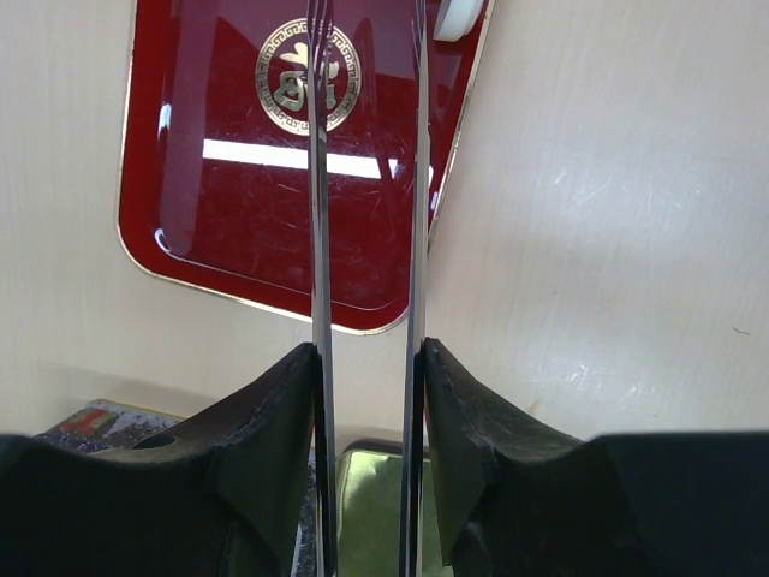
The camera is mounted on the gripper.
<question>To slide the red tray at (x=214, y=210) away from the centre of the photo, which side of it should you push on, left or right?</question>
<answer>right</answer>
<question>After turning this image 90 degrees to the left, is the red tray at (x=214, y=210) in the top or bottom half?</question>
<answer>bottom</answer>
